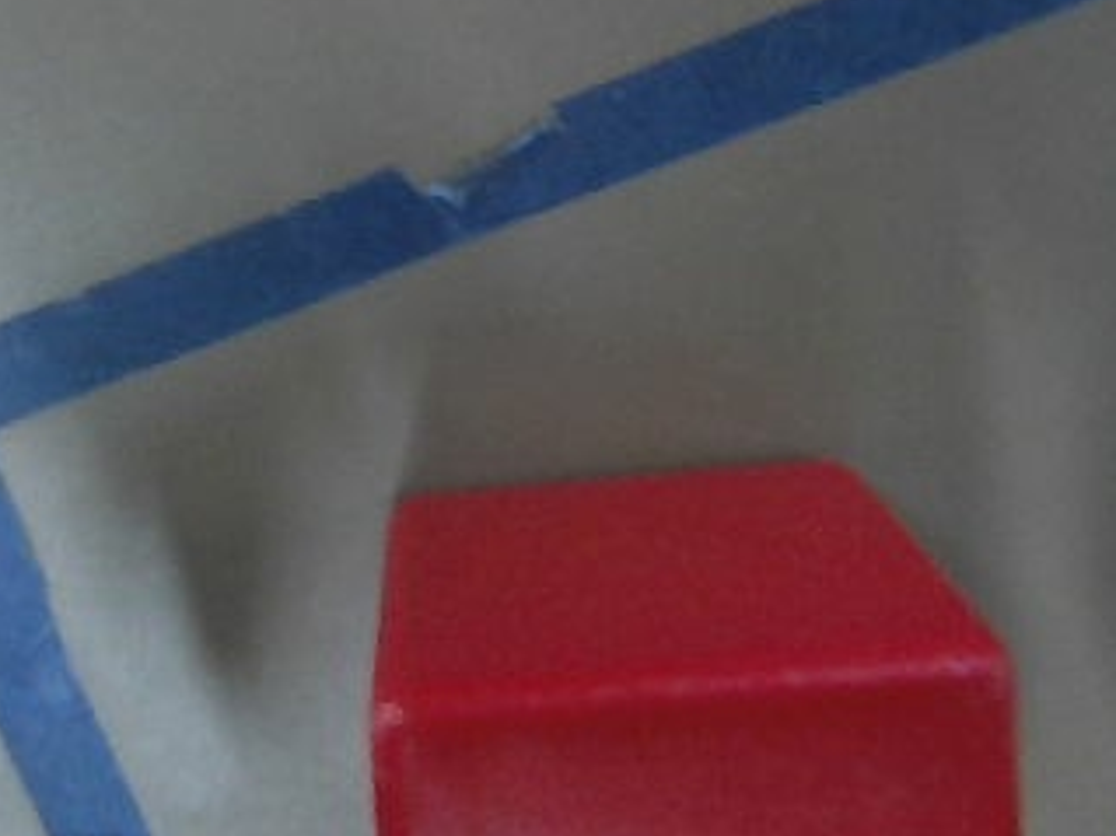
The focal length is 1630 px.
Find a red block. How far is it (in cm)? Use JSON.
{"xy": [690, 725], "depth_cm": 12.1}
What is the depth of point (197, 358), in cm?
16.3
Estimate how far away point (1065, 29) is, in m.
0.160
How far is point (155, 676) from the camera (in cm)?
16.9
